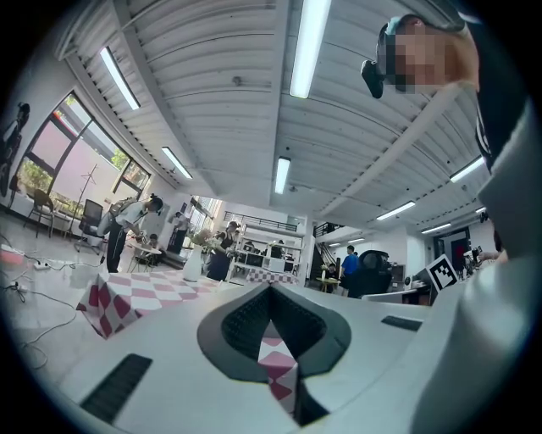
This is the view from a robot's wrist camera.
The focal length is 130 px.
**Which is nearer to us in this shot, point x=232, y=192 or point x=373, y=191?**
Point x=373, y=191.

**Which is nearer to us in this shot, point x=295, y=315 or point x=219, y=136?**
Point x=295, y=315.

**Which is nearer to us in this shot, point x=222, y=141 or point x=259, y=160?**
Point x=222, y=141.

**Checking: how far is point x=310, y=160 from my camera right now? Answer in m.**
2.39 m.

**How far is it from point x=232, y=192 over to point x=373, y=191? Answer in m.**
4.33 m.

